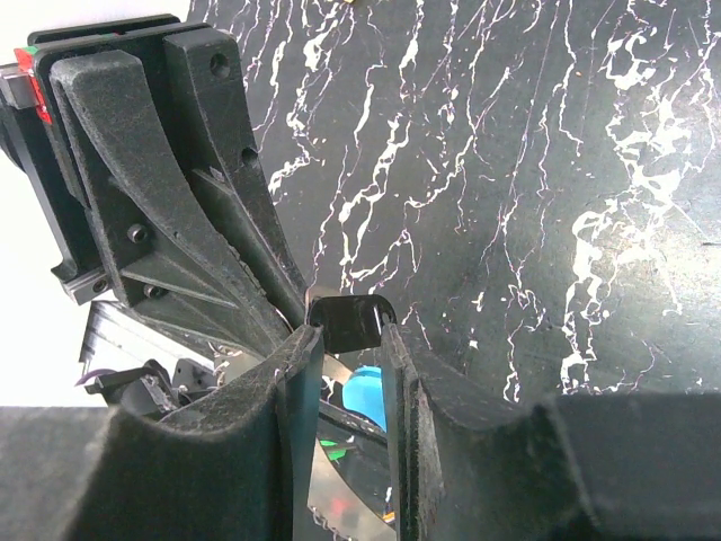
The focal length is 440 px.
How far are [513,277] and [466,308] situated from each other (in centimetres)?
4.4

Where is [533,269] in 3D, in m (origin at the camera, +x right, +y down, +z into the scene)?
(0.132, -0.004, 0.338)

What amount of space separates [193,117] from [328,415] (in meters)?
0.33

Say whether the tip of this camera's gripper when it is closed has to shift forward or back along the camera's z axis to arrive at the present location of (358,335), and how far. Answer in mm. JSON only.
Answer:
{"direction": "forward", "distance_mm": 25}

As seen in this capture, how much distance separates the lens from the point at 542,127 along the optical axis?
34.6 cm

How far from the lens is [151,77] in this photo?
0.457 ft

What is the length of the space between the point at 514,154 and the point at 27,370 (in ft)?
2.22

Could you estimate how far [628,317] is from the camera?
0.30 meters

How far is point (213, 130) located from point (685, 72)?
0.32 meters

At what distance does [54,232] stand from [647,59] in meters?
0.38

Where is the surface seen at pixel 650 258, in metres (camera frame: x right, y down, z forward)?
(0.196, -0.011, 0.298)

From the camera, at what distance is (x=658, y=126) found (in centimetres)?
30.4

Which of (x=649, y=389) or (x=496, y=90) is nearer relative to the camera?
(x=649, y=389)

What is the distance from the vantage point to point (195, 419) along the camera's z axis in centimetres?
7.1

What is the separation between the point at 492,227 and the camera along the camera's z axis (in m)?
0.36

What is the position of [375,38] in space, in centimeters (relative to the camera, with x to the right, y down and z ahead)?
(1.4, -23.6, 44.1)

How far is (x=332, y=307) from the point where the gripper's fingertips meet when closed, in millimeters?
23

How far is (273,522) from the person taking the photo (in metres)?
0.08

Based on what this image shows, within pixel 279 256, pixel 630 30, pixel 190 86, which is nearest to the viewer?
pixel 190 86

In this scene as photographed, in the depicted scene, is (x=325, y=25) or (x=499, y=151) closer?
(x=499, y=151)

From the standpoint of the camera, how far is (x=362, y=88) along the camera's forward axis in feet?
1.46

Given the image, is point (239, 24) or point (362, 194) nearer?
point (362, 194)

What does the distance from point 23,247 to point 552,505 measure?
0.70 meters

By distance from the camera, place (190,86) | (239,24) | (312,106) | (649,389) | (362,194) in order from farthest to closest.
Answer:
(239,24)
(312,106)
(362,194)
(649,389)
(190,86)

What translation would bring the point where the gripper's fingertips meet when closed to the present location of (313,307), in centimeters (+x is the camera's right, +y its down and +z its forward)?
(-1.0, -0.5, 1.7)

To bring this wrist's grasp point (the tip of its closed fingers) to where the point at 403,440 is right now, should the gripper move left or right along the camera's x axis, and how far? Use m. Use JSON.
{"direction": "right", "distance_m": 0.019}

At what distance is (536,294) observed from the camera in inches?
13.17
